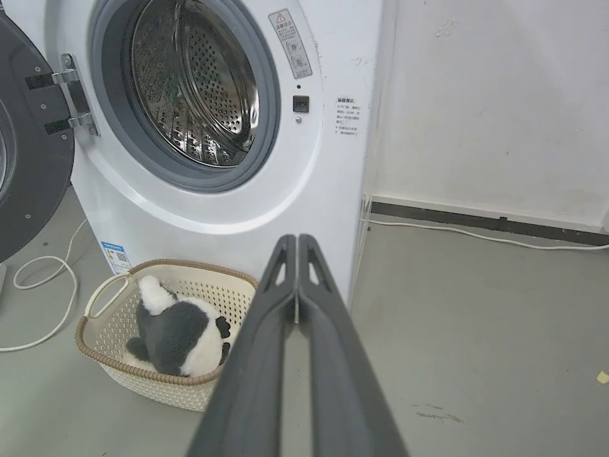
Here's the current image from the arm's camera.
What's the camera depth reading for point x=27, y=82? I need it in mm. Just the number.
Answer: 446
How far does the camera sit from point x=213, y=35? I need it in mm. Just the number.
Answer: 694
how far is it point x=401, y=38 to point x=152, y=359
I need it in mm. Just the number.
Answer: 907
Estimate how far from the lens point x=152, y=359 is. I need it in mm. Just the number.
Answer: 550
